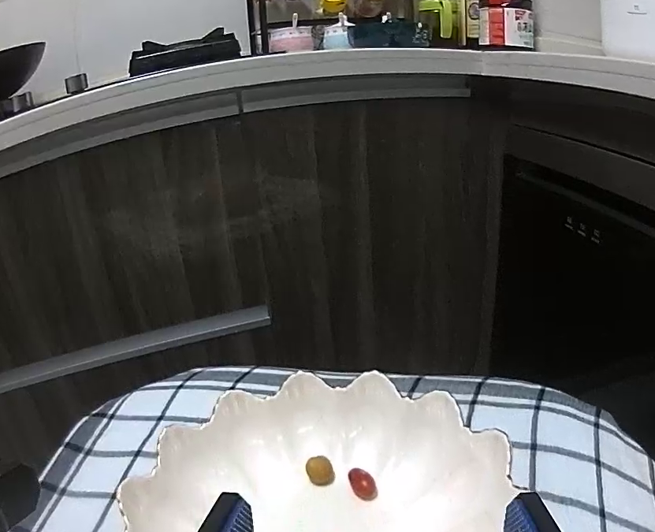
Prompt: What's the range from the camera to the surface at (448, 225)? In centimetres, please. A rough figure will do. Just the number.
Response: 81

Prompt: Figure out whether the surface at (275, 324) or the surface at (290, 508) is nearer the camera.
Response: surface at (290, 508)

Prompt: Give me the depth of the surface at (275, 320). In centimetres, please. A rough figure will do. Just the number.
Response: 80

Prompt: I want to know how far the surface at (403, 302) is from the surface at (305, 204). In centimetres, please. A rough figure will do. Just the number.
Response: 26

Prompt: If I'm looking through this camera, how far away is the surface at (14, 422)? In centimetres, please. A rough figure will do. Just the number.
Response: 72

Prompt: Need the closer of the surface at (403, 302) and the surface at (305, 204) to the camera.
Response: surface at (305, 204)

